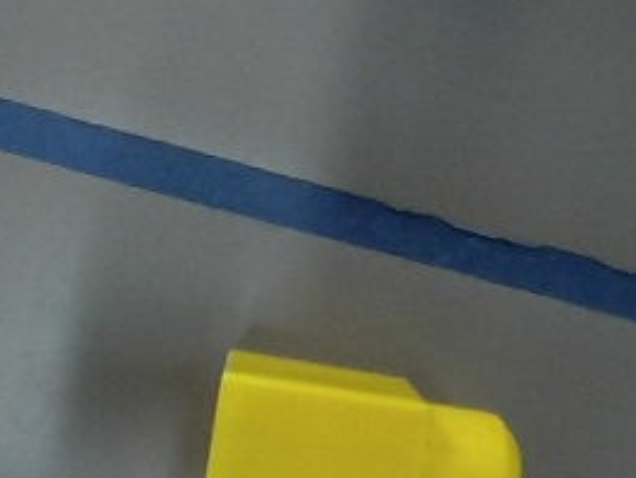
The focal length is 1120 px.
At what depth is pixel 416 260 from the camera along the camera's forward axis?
0.215 m

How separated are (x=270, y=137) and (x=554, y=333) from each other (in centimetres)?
6.6

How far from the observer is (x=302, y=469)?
0.179 meters

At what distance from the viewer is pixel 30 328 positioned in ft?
0.703

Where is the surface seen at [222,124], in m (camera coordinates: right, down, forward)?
(-0.018, -0.022, 0.214)

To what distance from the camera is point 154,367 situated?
0.215 m

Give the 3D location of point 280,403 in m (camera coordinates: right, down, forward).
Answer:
(-0.006, 0.026, 0.178)

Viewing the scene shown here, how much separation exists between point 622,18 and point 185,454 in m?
0.118

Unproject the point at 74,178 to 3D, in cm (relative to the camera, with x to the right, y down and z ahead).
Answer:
(-4.6, -1.1, 21.4)

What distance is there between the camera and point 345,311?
21.5 centimetres

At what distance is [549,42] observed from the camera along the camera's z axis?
21.5 centimetres

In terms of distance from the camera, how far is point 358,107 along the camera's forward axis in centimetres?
21.5

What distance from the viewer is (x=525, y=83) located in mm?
215

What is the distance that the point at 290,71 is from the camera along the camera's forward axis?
0.703 ft

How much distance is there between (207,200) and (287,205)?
15 mm

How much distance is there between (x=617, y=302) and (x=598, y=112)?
3.7 cm

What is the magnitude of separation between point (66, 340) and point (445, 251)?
7.4 centimetres

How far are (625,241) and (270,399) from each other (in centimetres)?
8.0
